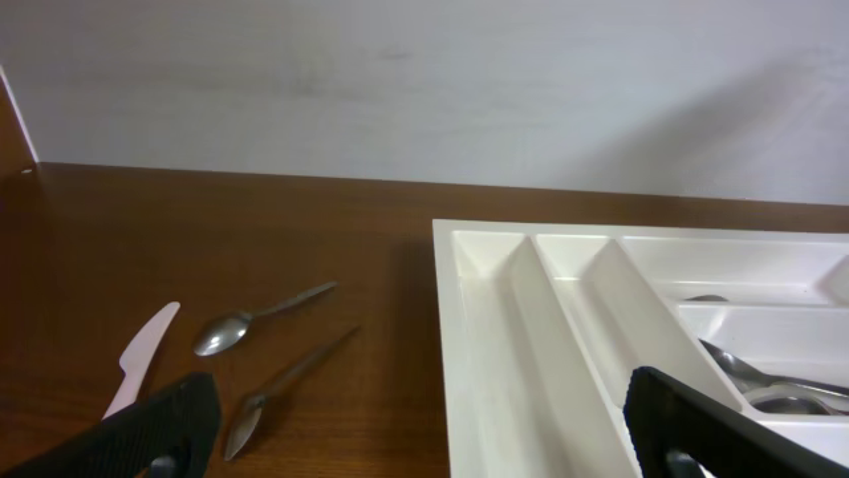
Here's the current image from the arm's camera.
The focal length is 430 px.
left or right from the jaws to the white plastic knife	Left.
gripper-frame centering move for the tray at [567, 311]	106 mm right, 117 mm down.
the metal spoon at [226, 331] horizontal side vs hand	Left.
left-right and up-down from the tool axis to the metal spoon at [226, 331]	152 mm left, 134 mm down.
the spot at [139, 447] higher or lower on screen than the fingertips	Lower.
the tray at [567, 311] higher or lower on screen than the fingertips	Higher.
